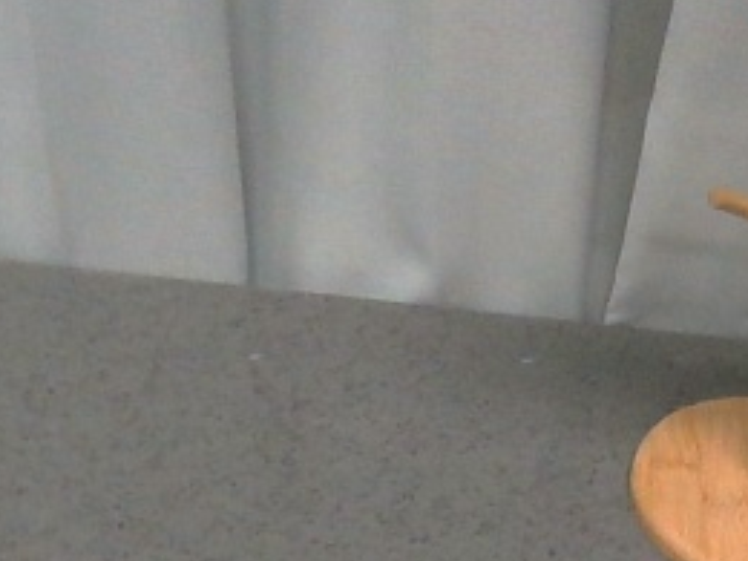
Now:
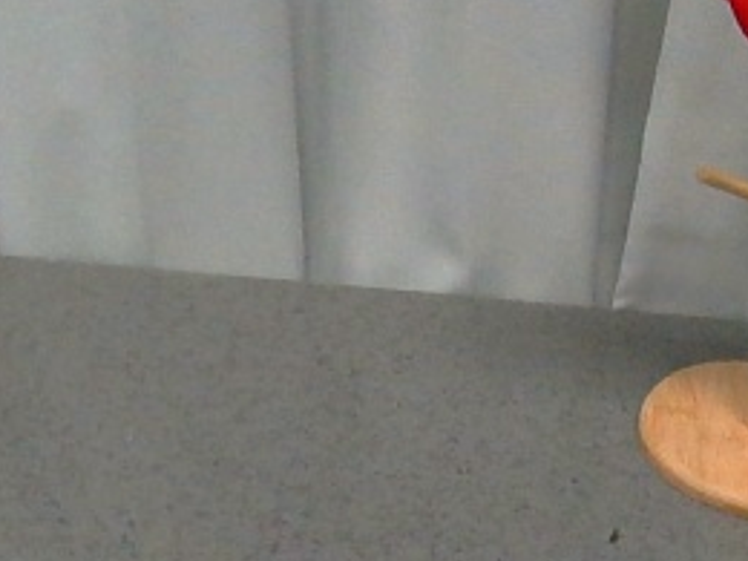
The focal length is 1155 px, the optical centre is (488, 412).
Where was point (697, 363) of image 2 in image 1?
[702, 401]
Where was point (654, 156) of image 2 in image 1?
[657, 152]
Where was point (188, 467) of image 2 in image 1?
[87, 530]
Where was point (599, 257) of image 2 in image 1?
[591, 264]
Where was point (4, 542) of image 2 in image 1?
out of view
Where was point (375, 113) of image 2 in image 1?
[327, 93]
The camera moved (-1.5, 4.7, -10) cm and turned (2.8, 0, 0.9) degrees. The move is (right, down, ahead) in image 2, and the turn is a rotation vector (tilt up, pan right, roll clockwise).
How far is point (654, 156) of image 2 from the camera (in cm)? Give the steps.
Match in image 1: (657, 152)
Lens distortion: small
With the camera's turn undone = (657, 152) rotated by (-2.8, 0, -0.9) degrees = (652, 208)
Shift in y = 208 - 156 = 52 px
Pixels from centre = 208 - 412 = -204 px
Depth = (focal length * move down - pixels from centre * move ahead) / shift = (1155 * 4.7 - (-204) * (-10)) / 52 = (5428.5 - 2040) / 52 = 3388.5 / 52 = 65.2 cm
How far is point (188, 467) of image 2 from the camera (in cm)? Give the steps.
Match in image 1: (87, 530)
Lens distortion: small
With the camera's turn undone = (87, 530) rotated by (-2.8, 0, -0.9) degrees = (87, 594)
Shift in y = 594 - 467 = 127 px
Pixels from centre = 594 - 412 = 182 px
Depth = (focal length * move down - pixels from centre * move ahead) / shift = (1155 * 4.7 - 182 * (-10)) / 127 = (5428.5 - (-1820)) / 127 = 7248.5 / 127 = 57.1 cm
